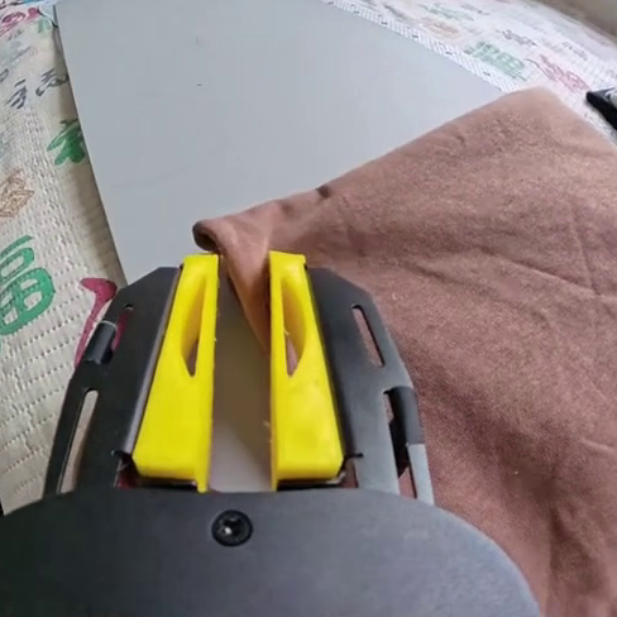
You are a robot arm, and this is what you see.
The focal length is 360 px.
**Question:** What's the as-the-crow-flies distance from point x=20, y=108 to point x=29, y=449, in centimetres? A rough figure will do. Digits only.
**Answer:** 54

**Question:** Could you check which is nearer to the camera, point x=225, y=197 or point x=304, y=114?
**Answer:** point x=225, y=197

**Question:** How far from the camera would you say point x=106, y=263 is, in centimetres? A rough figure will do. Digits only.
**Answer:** 26

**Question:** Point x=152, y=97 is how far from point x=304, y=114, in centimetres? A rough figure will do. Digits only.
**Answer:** 19

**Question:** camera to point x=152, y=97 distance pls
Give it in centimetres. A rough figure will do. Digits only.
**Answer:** 35

